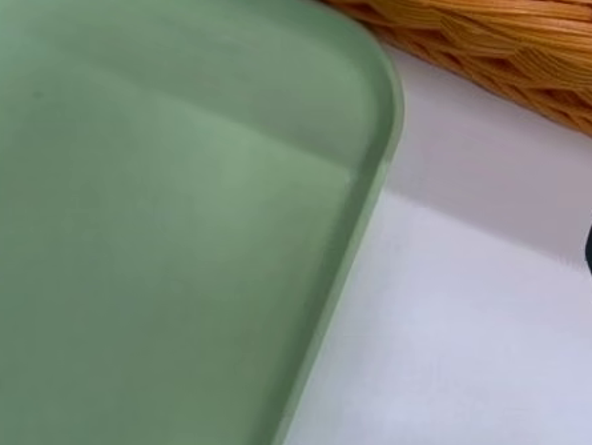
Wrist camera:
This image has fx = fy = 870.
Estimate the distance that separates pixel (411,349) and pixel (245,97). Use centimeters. 9.1 cm
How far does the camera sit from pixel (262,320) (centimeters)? 24.9 cm
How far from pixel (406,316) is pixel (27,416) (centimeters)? 11.3 cm
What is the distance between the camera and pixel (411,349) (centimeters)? 25.5 cm
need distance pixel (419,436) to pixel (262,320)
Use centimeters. 5.5 cm
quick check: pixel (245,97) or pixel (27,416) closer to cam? pixel (27,416)
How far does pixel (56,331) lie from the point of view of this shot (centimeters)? 23.8 cm
